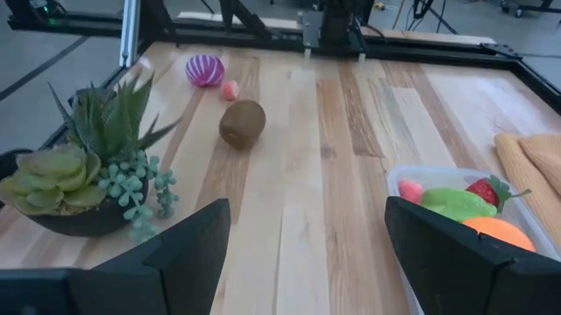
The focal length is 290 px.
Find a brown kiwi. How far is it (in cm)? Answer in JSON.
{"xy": [242, 122], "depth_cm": 33.5}
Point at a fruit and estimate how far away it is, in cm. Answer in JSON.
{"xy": [409, 187], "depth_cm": 26.7}
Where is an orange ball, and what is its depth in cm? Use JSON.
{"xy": [489, 226], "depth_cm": 20.4}
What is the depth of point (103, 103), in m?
0.238
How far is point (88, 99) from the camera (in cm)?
23.3
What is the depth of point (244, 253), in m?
0.260
